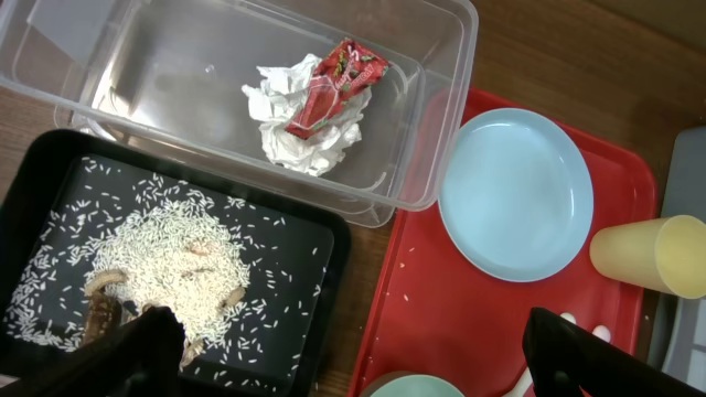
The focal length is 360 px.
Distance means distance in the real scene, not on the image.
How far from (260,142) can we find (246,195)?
54mm

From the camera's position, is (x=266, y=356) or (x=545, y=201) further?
(x=545, y=201)

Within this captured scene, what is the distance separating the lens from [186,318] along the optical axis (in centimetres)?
31.3

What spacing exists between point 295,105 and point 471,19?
16.5 cm

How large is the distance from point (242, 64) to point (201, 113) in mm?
63

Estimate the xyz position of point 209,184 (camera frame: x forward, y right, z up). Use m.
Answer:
(0.328, -0.133, 0.014)

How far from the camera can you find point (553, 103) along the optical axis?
0.425 metres

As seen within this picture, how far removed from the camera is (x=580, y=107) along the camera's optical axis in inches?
17.02

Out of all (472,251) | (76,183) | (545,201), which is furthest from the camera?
(545,201)

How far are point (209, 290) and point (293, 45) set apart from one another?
25.2 centimetres

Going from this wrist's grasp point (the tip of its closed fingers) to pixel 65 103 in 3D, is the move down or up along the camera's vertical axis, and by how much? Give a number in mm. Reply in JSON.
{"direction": "up", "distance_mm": 99}

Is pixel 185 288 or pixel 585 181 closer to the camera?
pixel 185 288

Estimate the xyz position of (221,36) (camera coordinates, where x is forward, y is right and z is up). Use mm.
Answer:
(352, -132, 161)

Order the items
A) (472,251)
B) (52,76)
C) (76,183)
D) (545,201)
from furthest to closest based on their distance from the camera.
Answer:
(545,201) > (472,251) > (76,183) > (52,76)

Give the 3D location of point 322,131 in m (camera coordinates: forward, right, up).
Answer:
(0.312, -0.028, 0.059)

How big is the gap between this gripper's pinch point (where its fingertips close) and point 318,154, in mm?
232

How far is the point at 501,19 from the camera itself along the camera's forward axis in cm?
42.6

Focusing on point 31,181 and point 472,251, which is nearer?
point 31,181

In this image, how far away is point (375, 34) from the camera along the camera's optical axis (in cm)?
36.3

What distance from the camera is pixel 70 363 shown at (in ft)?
0.208

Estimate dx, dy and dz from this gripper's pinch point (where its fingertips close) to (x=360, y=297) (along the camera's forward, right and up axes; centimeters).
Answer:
(25.4, 0.7, -6.1)

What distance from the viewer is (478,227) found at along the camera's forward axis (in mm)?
379

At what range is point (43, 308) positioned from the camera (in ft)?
0.962

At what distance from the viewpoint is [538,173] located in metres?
0.402

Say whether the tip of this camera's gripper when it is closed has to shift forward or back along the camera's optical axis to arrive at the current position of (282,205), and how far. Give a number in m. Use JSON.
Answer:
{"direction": "forward", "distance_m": 0.236}

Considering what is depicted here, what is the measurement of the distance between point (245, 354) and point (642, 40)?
0.610 m

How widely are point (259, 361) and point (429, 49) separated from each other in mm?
338
